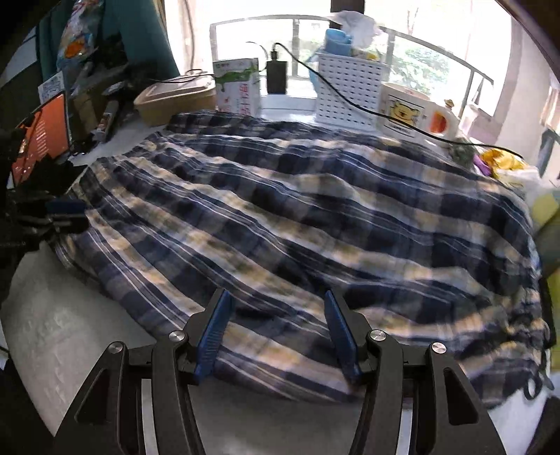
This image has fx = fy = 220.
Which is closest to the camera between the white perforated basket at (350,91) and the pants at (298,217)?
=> pants
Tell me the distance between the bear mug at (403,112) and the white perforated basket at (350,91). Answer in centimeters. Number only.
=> 8.2
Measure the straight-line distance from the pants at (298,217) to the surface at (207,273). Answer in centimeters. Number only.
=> 6.8
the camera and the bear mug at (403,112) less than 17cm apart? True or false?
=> False.
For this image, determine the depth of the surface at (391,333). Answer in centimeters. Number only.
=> 9.4
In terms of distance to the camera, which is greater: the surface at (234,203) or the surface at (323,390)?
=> surface at (234,203)
